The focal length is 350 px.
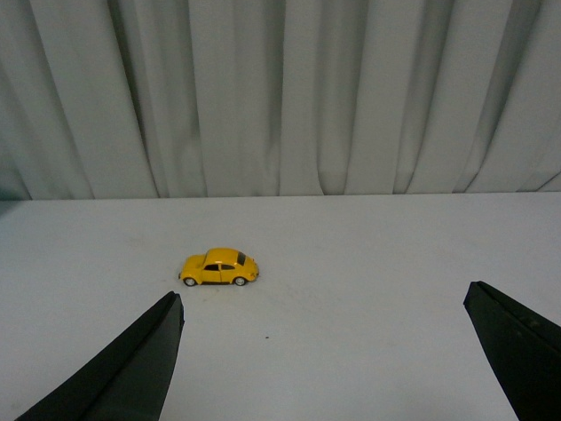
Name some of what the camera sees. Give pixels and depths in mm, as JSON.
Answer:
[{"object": "yellow beetle toy", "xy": [219, 268], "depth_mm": 451}]

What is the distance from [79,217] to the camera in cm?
67.6

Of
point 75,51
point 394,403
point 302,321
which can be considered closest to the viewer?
point 394,403

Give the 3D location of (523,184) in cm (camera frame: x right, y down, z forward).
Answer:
(46.3, -5.0, 66.8)

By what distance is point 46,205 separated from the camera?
0.718 meters

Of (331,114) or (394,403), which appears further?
(331,114)

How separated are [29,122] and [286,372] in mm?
576

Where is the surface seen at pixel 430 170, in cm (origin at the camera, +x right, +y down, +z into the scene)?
(27.4, -7.4, 64.2)

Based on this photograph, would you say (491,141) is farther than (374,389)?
Yes

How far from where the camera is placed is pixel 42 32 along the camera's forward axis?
1.687 ft

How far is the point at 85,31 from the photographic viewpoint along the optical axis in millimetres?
513

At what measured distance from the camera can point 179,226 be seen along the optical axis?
2.106ft

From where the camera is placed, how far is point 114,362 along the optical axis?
0.238 feet

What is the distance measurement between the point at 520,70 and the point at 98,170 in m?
0.738

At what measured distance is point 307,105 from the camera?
582 mm

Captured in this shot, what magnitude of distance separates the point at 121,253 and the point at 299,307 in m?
0.305

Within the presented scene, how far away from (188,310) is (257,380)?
5.52 inches

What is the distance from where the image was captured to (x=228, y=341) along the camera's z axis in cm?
41.6
